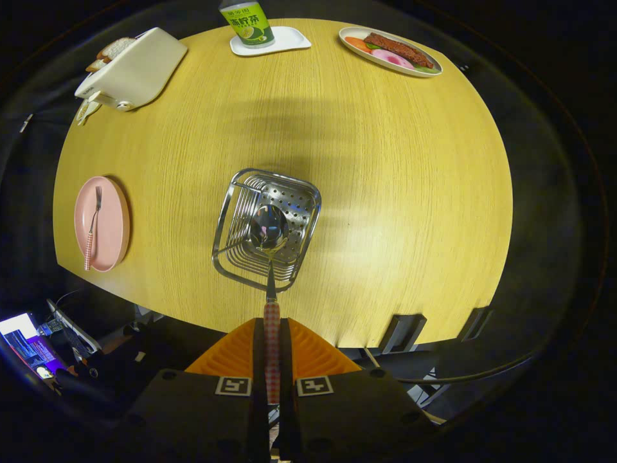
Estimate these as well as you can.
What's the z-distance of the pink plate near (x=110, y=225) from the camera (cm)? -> 26.9 cm.
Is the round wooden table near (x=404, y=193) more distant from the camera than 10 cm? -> Yes.
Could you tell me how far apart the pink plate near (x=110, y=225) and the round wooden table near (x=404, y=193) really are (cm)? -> 49.8 cm.
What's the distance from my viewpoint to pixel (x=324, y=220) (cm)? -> 25.4 cm.
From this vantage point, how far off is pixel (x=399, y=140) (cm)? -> 23.6 cm.
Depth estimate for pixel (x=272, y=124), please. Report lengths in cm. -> 24.1 cm.
